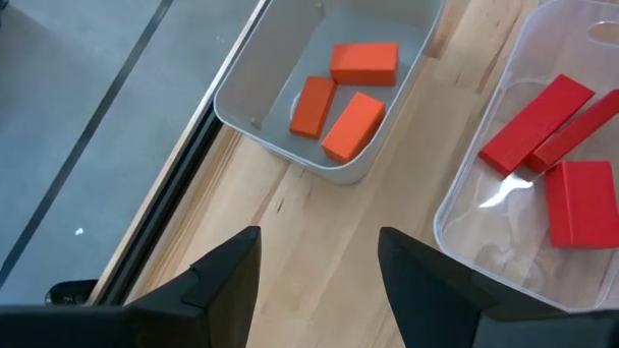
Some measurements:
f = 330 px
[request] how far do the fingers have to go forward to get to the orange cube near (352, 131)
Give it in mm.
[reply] approx. 195 mm
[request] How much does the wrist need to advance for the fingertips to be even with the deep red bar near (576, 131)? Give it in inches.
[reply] approx. 6.1 in
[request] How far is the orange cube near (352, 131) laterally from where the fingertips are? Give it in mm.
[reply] right 40 mm
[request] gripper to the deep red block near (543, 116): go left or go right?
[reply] right
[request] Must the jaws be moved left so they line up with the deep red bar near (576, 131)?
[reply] no
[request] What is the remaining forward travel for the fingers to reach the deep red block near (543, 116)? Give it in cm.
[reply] approx. 17.0 cm
